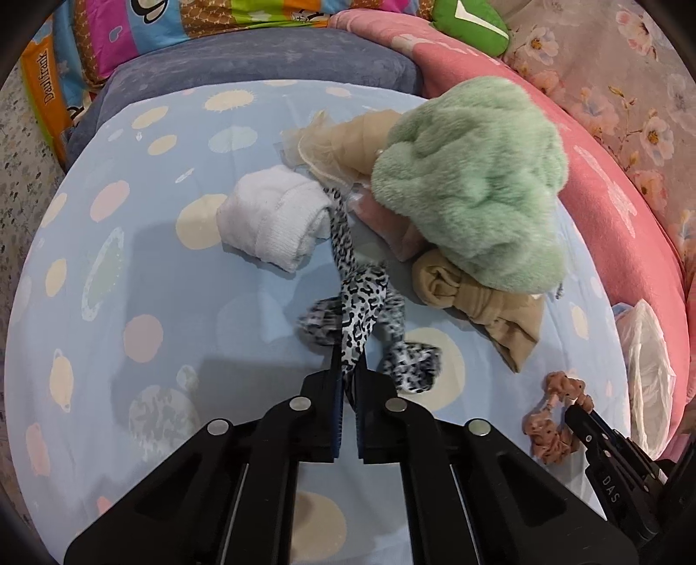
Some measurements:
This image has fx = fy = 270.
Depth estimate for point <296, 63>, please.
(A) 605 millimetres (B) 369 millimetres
B
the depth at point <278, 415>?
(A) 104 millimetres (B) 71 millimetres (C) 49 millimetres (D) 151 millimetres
B
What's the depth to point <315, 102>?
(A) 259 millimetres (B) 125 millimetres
A
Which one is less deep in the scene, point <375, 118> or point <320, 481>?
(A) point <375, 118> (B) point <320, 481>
B
